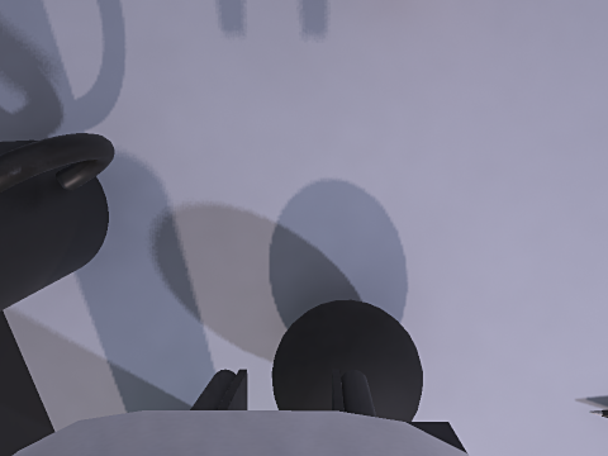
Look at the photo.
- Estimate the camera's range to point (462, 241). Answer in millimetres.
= 232
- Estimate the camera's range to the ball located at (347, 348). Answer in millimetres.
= 188
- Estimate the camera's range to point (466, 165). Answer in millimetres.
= 224
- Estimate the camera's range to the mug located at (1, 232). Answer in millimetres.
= 170
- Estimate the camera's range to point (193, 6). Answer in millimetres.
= 220
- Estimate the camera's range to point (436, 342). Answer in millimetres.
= 244
